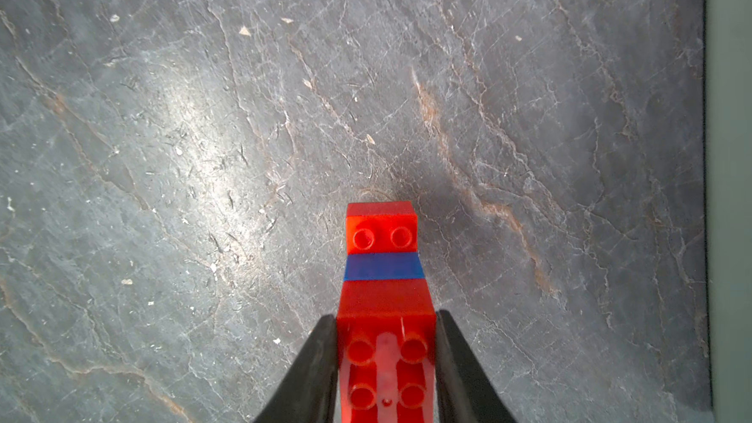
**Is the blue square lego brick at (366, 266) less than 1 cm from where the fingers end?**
no

